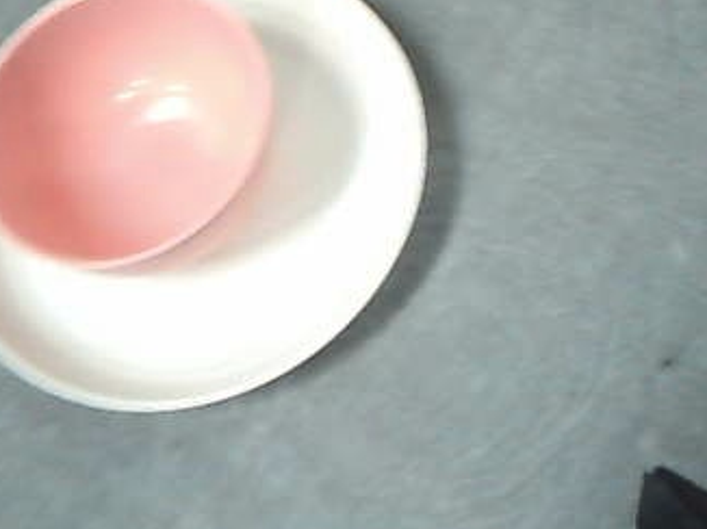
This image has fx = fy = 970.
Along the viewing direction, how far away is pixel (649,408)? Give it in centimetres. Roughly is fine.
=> Close to 34 centimetres.
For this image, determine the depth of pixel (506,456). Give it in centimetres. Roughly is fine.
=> 34 centimetres from the camera.
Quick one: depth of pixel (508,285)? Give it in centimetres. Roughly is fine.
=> 37 centimetres or so.
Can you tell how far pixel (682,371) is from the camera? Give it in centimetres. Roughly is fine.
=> Depth: 35 centimetres.
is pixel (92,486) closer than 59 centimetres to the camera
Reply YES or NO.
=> YES
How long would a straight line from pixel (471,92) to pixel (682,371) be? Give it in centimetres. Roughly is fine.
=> Best guess: 13 centimetres.
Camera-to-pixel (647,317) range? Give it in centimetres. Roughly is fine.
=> It's roughly 35 centimetres from the lens.
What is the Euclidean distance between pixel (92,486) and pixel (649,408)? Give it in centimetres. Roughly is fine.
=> Around 20 centimetres.
